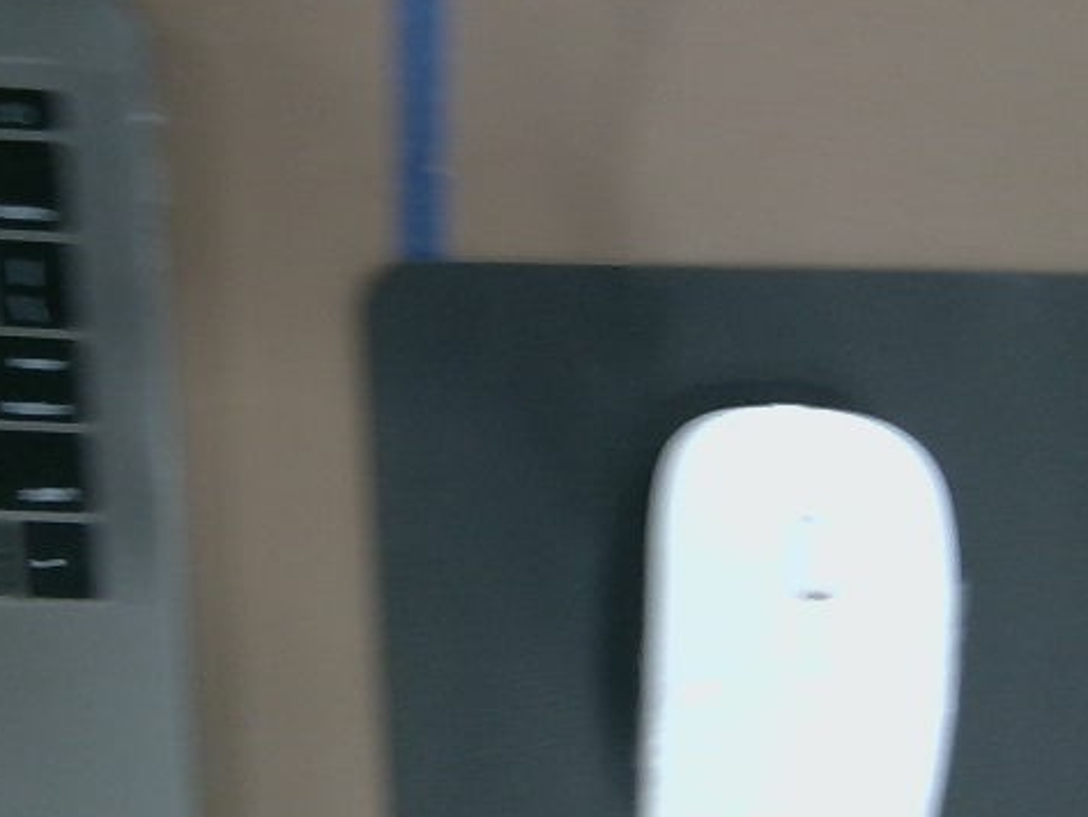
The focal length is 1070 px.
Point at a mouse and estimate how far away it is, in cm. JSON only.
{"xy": [744, 521], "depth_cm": 24.3}
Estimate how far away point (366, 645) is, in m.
0.255
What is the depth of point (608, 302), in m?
0.239
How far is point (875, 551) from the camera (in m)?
0.245
